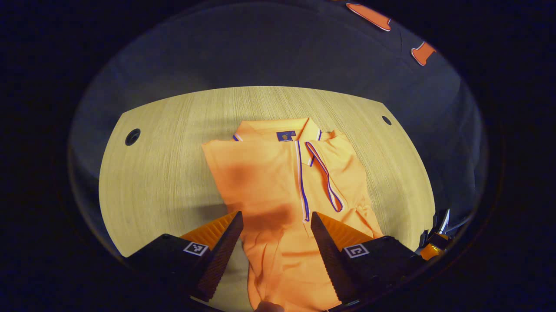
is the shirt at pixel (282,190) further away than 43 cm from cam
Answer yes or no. no
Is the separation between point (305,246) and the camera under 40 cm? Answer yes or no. yes
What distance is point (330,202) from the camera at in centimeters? 22.3
